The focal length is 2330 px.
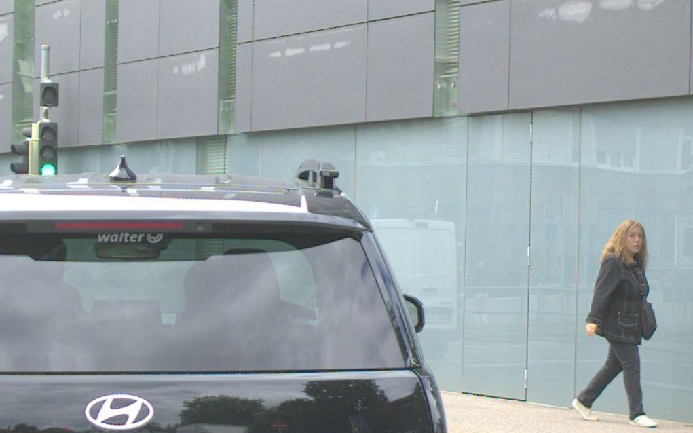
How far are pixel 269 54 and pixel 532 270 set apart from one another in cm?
643

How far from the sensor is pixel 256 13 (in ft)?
92.6

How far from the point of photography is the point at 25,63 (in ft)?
119

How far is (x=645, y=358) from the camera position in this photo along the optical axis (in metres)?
19.2

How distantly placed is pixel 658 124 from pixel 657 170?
42cm

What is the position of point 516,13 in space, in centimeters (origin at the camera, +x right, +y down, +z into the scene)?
(164, -195, 2251)

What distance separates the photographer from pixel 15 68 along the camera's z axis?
120 ft

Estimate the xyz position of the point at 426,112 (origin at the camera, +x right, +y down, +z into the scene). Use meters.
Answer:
(0.83, -1.08, 24.18)

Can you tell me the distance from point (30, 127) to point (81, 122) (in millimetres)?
2385

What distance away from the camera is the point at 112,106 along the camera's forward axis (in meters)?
32.7

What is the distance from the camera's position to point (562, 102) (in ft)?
71.2

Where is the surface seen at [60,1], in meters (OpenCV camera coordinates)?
(-4.28, -3.20, 34.78)

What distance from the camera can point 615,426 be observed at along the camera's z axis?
18901mm

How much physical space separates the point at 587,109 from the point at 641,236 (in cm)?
250

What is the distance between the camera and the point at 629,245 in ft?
63.3

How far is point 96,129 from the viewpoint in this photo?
108 ft

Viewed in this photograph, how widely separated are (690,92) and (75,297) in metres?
12.9

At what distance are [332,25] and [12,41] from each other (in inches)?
466
